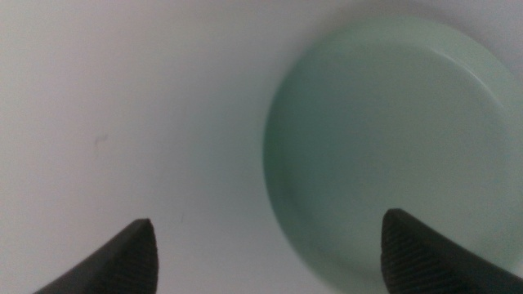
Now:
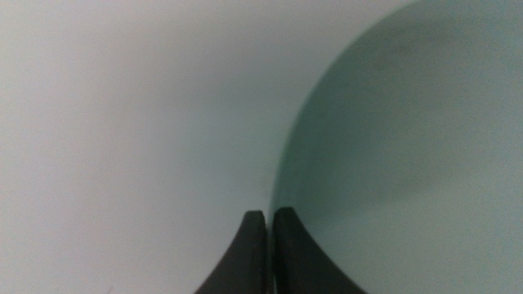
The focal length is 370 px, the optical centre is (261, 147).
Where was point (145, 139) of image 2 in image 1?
[193, 132]
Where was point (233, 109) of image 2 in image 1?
[248, 109]
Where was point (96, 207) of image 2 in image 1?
[166, 176]
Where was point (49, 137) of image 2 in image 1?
[133, 135]
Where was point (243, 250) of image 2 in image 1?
on the gripper
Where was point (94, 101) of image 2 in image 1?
[159, 110]
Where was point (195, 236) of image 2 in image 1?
[229, 192]
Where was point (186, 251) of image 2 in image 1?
[224, 202]
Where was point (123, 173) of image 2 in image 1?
[181, 155]
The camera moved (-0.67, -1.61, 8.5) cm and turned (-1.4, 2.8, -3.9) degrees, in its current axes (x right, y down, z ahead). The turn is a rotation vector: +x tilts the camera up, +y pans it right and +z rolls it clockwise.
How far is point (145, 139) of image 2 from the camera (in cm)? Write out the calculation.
Match in image 1: (193, 132)
Lens distortion: small
With the camera's turn undone = (193, 132) rotated by (1.4, -2.8, 3.9) degrees = (176, 117)
Disparity in x = 176 − 145 = 31 px
Pixels from centre = 176 − 261 = -85 px
Depth = (focal length × move right − pixels from centre × move ahead) / disparity = (370 × (-0.67) − (-85) × 8.5) / 31 = (-247.9 − (-722.5)) / 31 = 474.6 / 31 = 15.3 cm
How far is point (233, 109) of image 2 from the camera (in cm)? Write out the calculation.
Match in image 1: (248, 109)
Lens distortion: small
With the camera's turn undone = (248, 109) rotated by (1.4, -2.8, 3.9) degrees = (233, 98)
Disparity in y = 98 − 109 = -11 px
Pixels from centre = 98 − 147 = -49 px
Depth = (focal length × move down − pixels from centre × move ahead) / disparity = (370 × (-1.61) − (-49) × 8.5) / (-11) = (-595.7 − (-416.5)) / (-11) = -179.2 / (-11) = 16.3 cm
